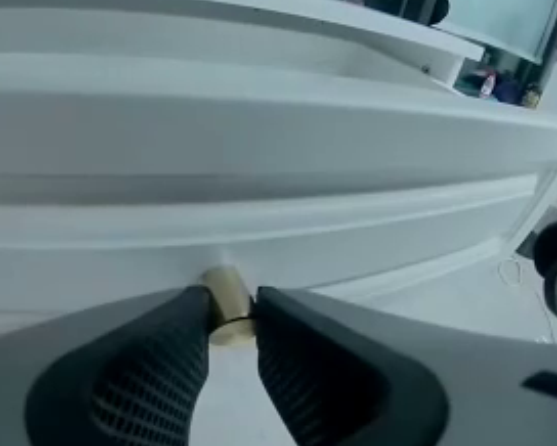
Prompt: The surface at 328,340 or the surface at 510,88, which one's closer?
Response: the surface at 328,340

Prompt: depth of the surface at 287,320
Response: around 9 cm

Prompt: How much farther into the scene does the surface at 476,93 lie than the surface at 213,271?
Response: around 174 cm

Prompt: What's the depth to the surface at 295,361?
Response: around 9 cm

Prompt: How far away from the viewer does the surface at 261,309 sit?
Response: around 11 cm

